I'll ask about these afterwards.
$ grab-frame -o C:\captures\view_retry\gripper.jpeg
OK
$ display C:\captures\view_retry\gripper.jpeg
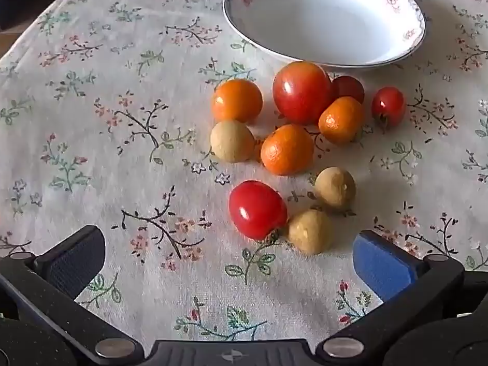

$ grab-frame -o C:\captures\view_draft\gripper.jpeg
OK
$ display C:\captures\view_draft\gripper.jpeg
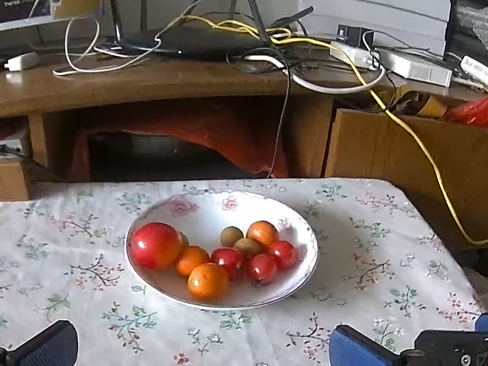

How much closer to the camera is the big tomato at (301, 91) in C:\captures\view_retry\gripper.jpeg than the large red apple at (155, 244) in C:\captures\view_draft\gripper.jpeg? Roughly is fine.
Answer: 82 millimetres.
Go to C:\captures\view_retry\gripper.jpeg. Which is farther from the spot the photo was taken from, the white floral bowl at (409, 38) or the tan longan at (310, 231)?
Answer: The white floral bowl.
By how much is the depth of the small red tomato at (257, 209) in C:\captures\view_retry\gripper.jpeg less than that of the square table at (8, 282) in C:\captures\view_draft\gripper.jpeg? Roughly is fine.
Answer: 146 millimetres.
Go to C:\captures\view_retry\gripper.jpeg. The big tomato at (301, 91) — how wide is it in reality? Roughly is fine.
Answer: Roughly 40 millimetres.
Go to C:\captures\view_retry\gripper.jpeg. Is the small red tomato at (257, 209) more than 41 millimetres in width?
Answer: No.
